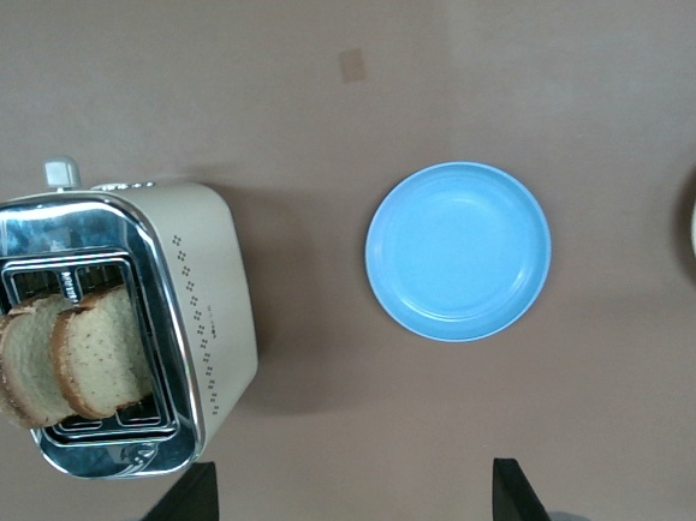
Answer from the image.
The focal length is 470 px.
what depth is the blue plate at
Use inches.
Roughly 20.4 in.
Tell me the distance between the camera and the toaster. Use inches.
The depth is 14.2 in.
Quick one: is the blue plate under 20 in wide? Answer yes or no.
Yes
